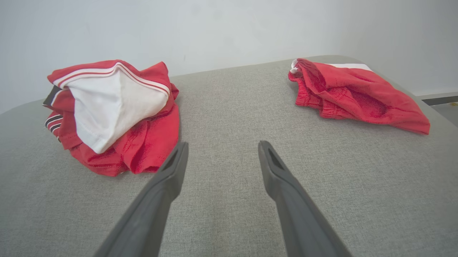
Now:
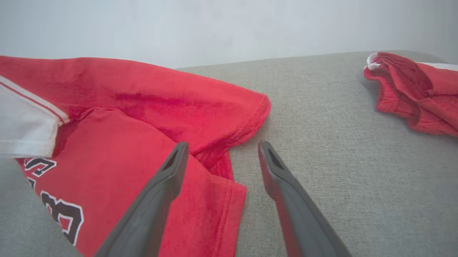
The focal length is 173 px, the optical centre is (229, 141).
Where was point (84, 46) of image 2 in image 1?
[39, 66]
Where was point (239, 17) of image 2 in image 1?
[191, 33]
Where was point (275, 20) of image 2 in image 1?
[223, 35]
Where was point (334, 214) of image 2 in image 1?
[256, 188]
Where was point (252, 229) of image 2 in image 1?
[192, 209]
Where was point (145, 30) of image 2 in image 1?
[101, 47]
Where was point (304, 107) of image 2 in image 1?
[240, 108]
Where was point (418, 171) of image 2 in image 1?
[323, 148]
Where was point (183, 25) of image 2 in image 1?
[139, 41]
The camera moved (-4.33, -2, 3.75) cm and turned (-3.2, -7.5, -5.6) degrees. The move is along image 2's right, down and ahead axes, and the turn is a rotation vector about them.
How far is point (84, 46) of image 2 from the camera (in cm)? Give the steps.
Match in image 1: (39, 66)
Lens distortion: too large to triangulate
Depth ≈ 59.8 cm
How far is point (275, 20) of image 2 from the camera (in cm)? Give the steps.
Match in image 1: (223, 35)
Lens distortion: small
Without the rotation = (223, 35) rotated by (3.2, 7.5, 5.6) degrees = (257, 21)
Shift in x = 257 - 275 = -18 px
Pixels from centre = 257 - 229 = 28 px
Depth = (focal length × move right - pixels from centre × move ahead) / shift = (173 × (-4.33) - 28 × 3.75) / (-18) = (-749.09 - 105) / (-18) = -854.09 / (-18) = 47.4 cm
